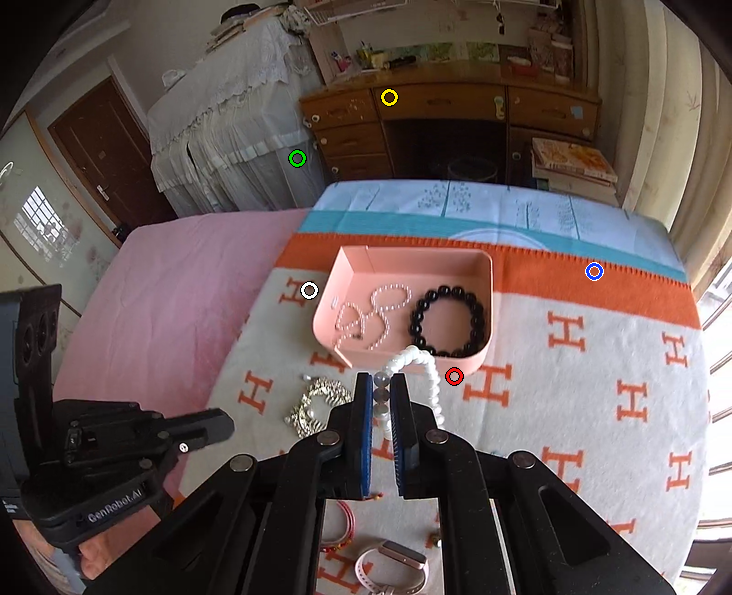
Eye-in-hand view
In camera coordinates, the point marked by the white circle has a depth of 15.0 in.
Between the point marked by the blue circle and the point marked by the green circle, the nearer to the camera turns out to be the point marked by the blue circle.
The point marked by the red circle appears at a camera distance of 10.6 in.
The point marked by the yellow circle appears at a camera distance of 32.6 in.
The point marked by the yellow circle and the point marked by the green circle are 22.1 in apart.
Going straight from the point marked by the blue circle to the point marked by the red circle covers 9.4 in.
